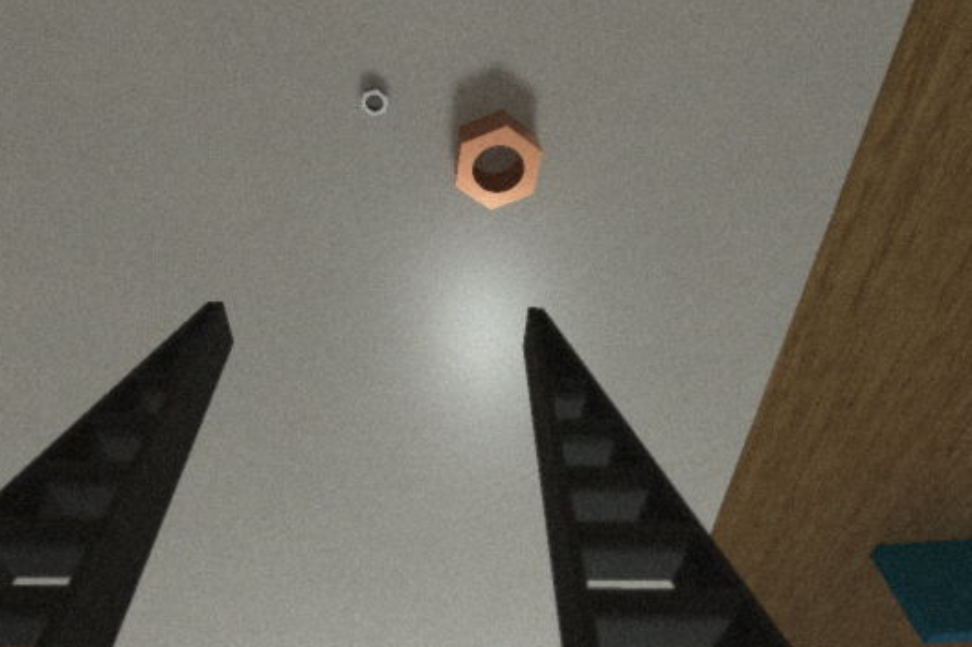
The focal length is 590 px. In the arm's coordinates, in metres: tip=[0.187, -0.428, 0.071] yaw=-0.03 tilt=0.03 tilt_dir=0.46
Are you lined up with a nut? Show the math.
Nut: pixel (375, 109)
Where the gripper would land: (399, 116)
Offset right in the picture ~ -0.009 m
Offset up in the picture ~ 0.004 m
Picture right, in the arm's axes = (cos(yaw), sin(yaw)) = (cos(-0.03), sin(-0.03)) = (1.000, -0.030)
Picture up, in the arm's axes = (-sin(yaw), cos(yaw)) = (0.030, 1.000)
Move = offset right * picture right + offset up * picture up = -0.009 * (1.000, -0.030) + 0.004 * (0.030, 1.000) = (-0.009, 0.004) m
New position = tip + move = (0.187, -0.428) + (-0.009, 0.004) = (0.178, -0.424) m
Distance to move = sqrt((-0.009)**2 + 0.004**2) = 0.010 m
Lined up (within 0.02 m)? 0.010 < 0.02, so yes
